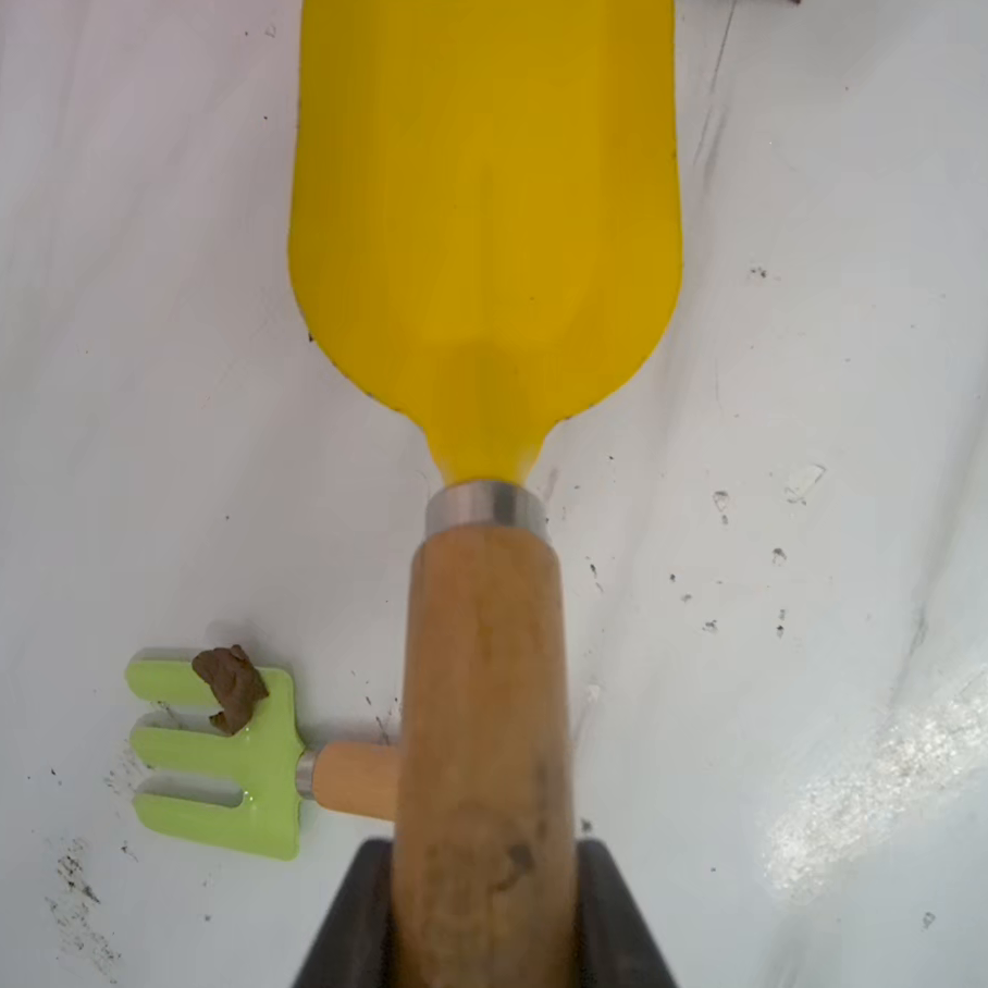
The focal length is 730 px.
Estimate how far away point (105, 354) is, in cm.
31.0
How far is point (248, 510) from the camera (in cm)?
29.2
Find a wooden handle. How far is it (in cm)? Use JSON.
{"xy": [482, 852], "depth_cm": 7.5}
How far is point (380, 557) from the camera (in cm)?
27.4
